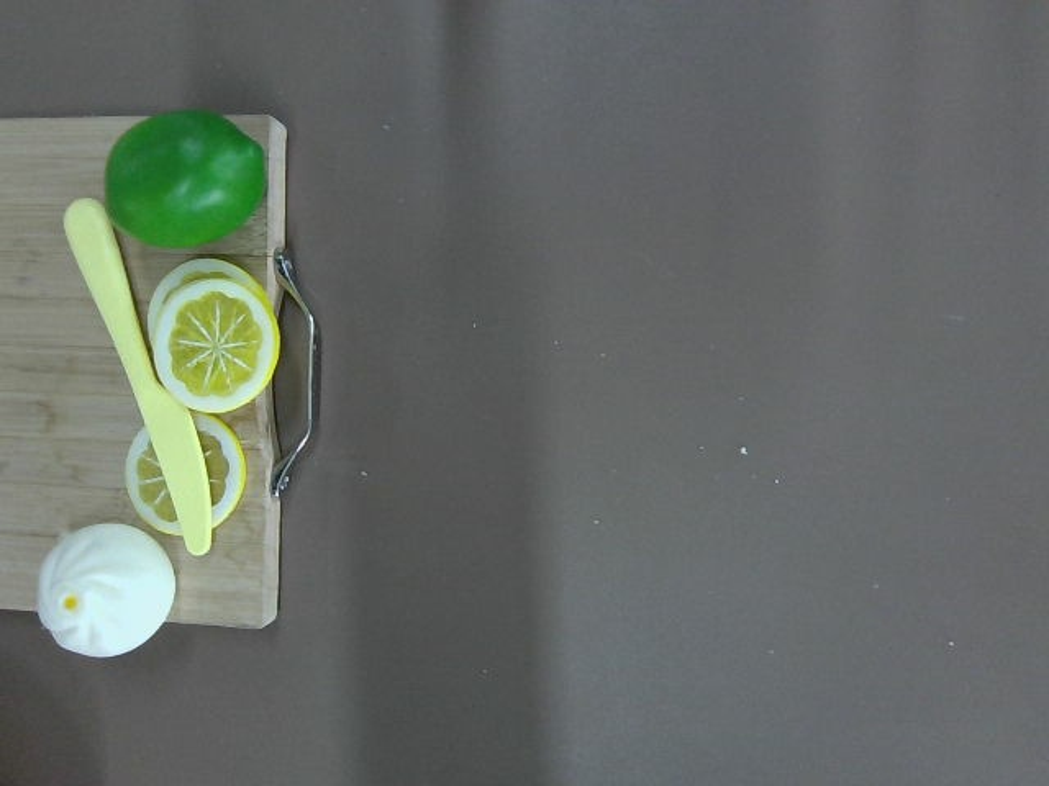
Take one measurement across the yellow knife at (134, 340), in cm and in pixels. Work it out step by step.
Actual size ≈ 16.9 cm
Opposite edges: (80, 200), (211, 539)
Size in pixels = sqrt((211 - 80)^2 + (539 - 200)^2) = 363 px
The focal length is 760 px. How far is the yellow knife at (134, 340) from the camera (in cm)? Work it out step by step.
Depth = focal length * actual size / size in pixels = 760 * 16.9 / 363 = 35.4 cm
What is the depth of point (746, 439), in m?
0.34
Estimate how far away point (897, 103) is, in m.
0.33
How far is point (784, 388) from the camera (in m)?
0.34
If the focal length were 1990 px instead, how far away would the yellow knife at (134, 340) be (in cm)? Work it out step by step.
Depth = focal length * actual size / size in pixels = 1990 * 16.9 / 363 = 92.6 cm
